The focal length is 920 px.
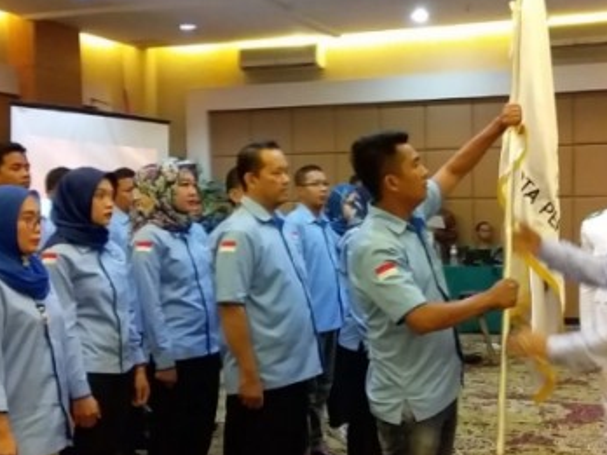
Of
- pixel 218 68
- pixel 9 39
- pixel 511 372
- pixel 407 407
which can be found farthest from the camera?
pixel 218 68

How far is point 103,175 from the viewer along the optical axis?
10.6 ft

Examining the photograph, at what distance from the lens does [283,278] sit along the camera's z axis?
320 cm

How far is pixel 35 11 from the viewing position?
865 centimetres

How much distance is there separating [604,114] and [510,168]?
7.68m

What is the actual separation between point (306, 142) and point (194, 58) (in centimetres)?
170

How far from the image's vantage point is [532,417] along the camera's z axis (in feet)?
18.4

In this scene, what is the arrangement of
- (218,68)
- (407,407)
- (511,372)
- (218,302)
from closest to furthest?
(407,407)
(218,302)
(511,372)
(218,68)

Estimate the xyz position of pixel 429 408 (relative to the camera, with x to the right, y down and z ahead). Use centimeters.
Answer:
(36, 52, 258)

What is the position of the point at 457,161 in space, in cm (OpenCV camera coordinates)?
(51, -22, 303)

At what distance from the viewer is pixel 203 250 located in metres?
3.91

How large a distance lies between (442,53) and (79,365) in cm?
788

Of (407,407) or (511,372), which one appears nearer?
(407,407)

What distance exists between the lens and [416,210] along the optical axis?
9.03ft

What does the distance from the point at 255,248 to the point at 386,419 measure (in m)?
0.81

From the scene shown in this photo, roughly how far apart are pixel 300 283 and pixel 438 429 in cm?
86

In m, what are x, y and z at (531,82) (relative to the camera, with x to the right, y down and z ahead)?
(0.58, -0.37, 2.34)

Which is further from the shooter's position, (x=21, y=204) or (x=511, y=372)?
(x=511, y=372)

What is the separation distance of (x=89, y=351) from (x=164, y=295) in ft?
2.11

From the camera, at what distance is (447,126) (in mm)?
10230

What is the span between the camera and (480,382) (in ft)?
22.4

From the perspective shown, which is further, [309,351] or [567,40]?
[567,40]

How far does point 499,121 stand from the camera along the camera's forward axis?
240cm
